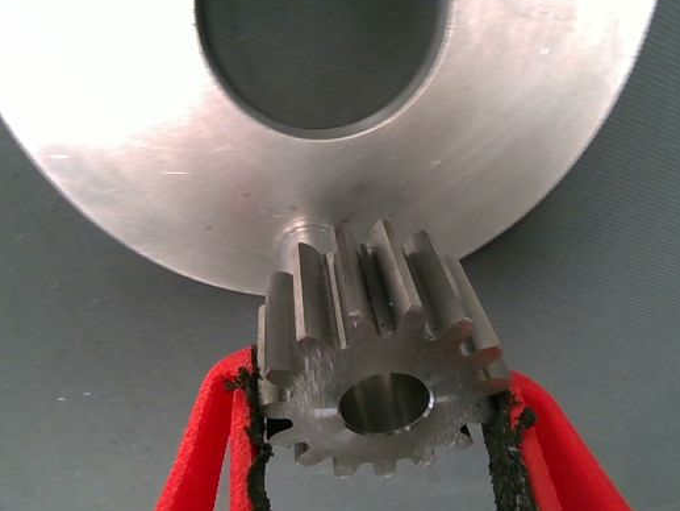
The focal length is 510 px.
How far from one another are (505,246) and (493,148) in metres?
0.035

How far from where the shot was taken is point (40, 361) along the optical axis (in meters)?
0.142

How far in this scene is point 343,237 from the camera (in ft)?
0.305

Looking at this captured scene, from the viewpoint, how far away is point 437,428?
0.088 meters

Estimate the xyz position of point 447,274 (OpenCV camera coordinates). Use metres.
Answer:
(0.017, 0.003, 0.083)

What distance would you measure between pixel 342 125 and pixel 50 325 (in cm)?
9.5

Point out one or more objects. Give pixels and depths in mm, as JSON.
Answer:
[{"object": "shiny disc", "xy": [130, 163], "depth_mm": 107}, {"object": "short peg", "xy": [304, 232], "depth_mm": 120}, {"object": "gear", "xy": [376, 362], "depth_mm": 78}]

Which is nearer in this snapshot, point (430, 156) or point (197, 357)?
point (430, 156)

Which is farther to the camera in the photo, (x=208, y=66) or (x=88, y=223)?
(x=88, y=223)

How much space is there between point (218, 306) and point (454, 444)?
0.075 metres

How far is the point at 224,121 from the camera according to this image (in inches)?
4.15

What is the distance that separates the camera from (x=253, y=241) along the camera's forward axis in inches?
4.77

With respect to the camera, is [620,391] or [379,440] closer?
[379,440]

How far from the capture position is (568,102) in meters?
0.112

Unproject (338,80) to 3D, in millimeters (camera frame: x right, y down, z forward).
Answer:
(0, -38, 110)

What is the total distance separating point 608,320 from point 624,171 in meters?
0.051

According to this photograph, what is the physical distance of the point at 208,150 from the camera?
10.8cm

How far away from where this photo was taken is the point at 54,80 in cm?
9.7
